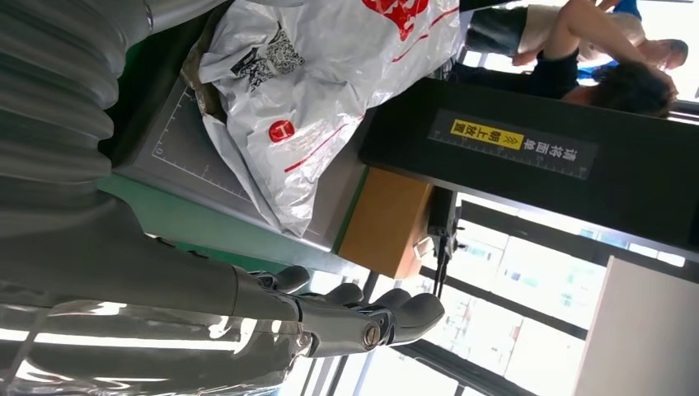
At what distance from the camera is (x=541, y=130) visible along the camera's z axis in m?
0.449

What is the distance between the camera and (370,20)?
272 mm

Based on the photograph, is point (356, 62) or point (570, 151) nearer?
point (356, 62)

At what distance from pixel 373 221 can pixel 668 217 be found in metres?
0.393

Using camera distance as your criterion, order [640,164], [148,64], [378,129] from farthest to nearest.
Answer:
1. [378,129]
2. [640,164]
3. [148,64]

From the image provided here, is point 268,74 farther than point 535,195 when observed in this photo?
No

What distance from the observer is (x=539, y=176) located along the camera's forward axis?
438 mm

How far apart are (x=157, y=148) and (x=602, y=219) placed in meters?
0.458

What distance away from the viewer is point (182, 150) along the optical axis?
258mm

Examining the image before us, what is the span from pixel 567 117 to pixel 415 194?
25.4cm

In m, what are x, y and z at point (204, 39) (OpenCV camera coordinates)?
(-0.096, -0.108, 0.234)

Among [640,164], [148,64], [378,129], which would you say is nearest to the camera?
[148,64]

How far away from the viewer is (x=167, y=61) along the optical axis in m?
0.230

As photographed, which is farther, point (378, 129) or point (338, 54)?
point (378, 129)

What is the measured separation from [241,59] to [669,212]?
18.15 inches

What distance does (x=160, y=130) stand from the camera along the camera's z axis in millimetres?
238

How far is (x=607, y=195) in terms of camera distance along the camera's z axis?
1.342 feet

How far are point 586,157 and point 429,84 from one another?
0.225 m

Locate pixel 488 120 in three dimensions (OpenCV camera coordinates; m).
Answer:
(0.188, -0.110, 0.475)

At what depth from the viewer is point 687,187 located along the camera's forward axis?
0.384m

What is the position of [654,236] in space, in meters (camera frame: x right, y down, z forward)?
(0.336, 0.037, 0.384)

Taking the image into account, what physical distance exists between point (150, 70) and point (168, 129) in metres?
0.039

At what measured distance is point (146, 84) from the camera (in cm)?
23.1
